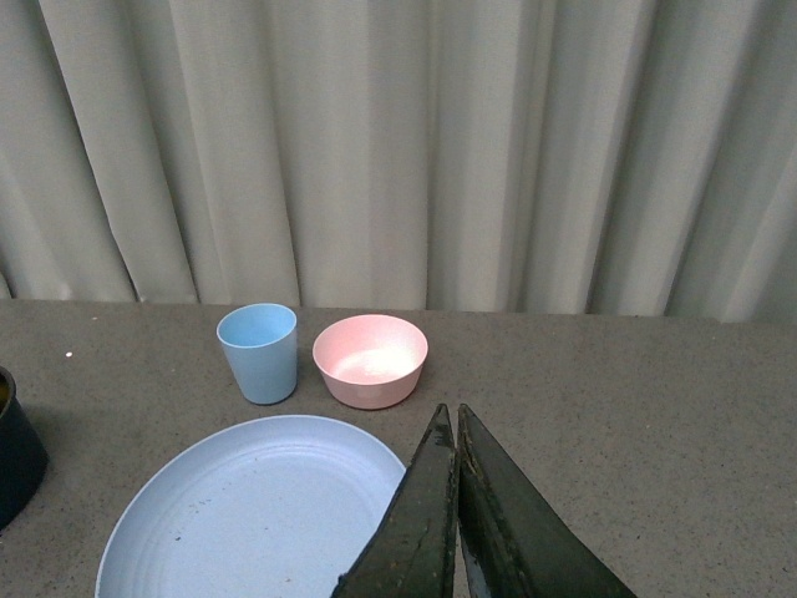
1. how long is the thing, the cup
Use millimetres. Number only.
103
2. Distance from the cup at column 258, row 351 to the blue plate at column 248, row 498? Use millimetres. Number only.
129
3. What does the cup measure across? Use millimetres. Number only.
68
